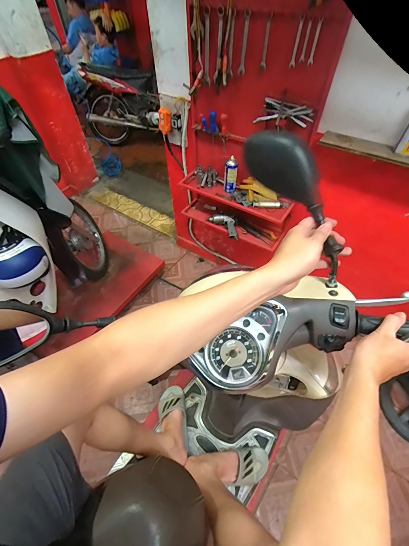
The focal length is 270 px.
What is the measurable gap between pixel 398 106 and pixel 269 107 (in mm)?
435

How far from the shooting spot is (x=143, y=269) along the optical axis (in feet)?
6.126

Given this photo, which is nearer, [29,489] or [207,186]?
[29,489]

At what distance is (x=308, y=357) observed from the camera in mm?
550

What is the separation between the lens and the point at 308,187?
1.325 ft

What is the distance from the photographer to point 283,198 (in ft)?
4.200

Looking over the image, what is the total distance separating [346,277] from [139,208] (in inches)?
73.63

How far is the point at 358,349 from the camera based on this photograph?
386 mm

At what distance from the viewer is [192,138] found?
1385 mm

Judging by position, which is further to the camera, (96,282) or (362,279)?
(96,282)

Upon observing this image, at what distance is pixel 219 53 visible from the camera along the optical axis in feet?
3.388

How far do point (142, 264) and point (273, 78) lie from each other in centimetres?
132.6

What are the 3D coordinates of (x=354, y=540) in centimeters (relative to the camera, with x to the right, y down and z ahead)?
(12.3, 21.9, 21.9)

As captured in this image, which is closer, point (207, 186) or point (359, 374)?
point (359, 374)

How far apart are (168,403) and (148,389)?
0.532 metres

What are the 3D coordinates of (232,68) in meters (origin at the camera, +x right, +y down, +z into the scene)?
(0.112, -0.802, 1.047)

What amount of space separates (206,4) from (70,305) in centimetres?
168.6

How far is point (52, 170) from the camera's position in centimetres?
133.1

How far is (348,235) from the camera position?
4.146 ft

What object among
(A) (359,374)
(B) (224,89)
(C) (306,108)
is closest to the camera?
(A) (359,374)

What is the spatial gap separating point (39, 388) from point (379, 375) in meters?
0.410

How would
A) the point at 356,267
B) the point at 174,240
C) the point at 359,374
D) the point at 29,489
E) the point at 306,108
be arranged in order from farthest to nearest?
the point at 174,240 > the point at 356,267 > the point at 306,108 > the point at 29,489 > the point at 359,374

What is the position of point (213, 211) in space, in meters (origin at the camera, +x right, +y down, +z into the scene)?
(0.053, -0.377, 1.645)
